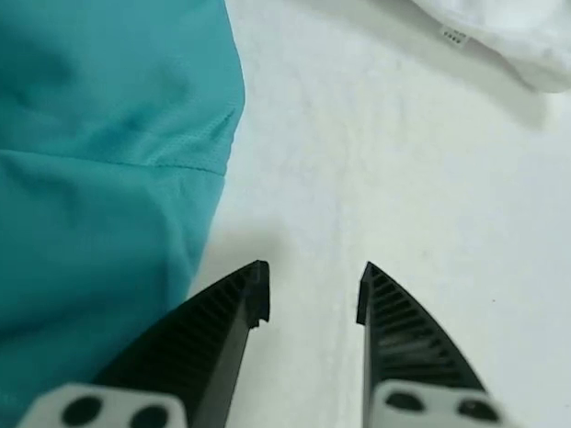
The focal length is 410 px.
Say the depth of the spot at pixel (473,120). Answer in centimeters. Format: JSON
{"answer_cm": 19.1}
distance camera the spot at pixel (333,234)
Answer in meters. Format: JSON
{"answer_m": 0.162}
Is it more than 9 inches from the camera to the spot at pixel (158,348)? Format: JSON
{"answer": false}
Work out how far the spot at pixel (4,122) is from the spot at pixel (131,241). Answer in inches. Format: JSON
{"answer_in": 2.1}
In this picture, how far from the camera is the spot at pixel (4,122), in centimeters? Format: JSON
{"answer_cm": 13.2}
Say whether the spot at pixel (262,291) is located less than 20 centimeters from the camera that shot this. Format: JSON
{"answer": true}
